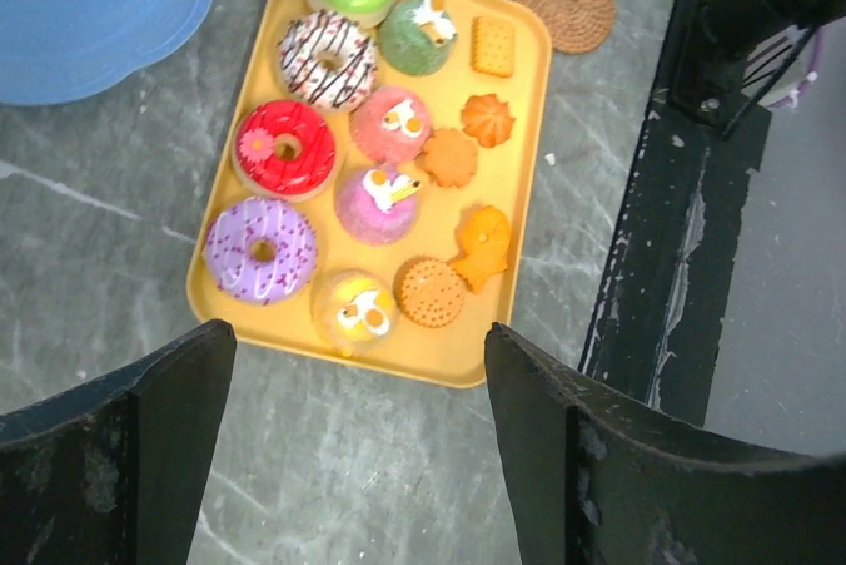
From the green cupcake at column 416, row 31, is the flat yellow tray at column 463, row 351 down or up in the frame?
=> Down
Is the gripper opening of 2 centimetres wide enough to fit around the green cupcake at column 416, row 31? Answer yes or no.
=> No
